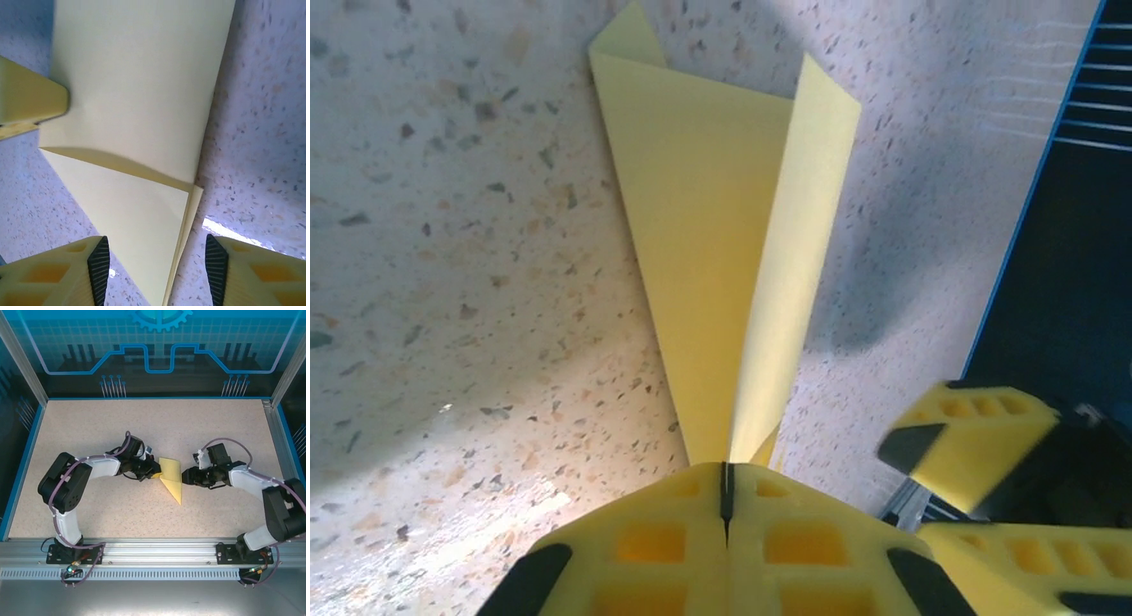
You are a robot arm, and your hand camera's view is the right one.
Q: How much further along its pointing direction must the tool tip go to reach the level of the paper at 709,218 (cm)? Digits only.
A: 5.3
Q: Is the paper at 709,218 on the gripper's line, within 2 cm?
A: no
